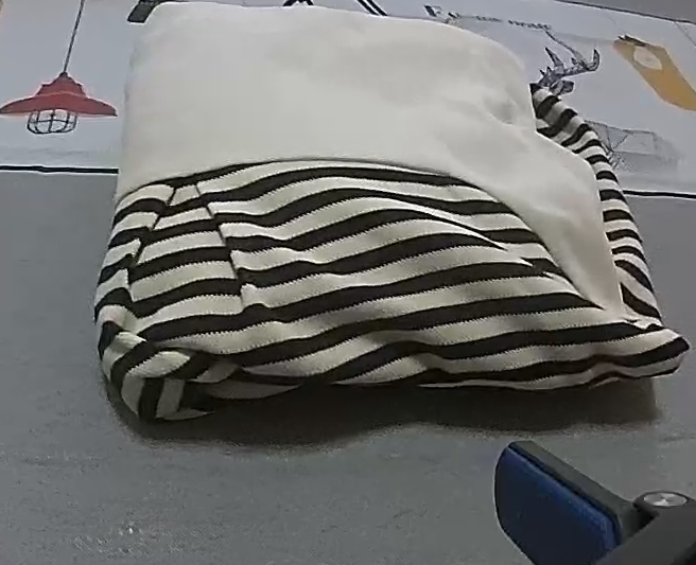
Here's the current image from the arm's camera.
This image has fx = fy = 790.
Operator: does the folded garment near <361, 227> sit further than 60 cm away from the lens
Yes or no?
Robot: No
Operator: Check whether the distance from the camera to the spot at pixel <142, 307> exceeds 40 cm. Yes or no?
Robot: No
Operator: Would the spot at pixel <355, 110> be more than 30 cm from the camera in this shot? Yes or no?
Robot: Yes
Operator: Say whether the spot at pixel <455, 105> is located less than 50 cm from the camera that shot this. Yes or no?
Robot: Yes
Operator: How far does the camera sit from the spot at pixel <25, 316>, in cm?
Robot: Estimated at 36.0 cm.
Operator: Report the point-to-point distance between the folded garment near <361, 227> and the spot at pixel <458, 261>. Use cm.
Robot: Roughly 4.3 cm.
